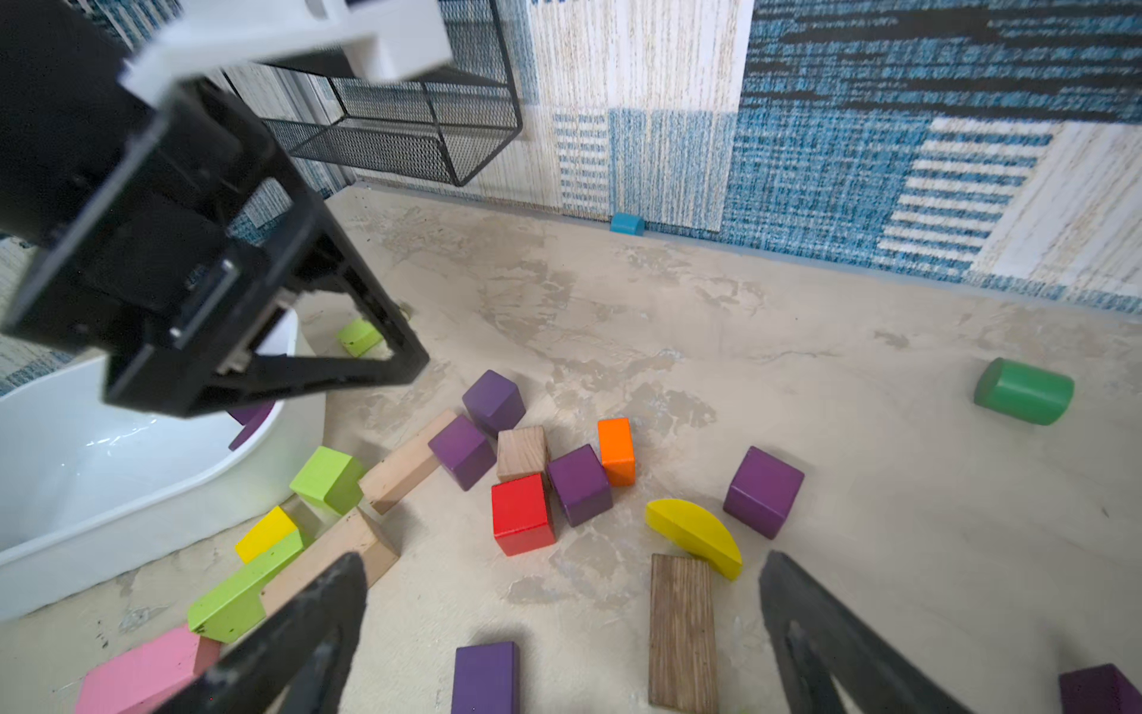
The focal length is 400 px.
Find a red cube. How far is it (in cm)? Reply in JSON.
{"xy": [521, 514], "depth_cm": 22.5}
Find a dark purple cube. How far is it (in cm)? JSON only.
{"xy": [485, 680], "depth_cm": 18.9}
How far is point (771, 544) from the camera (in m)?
0.22
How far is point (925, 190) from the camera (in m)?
0.33
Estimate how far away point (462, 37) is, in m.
0.44
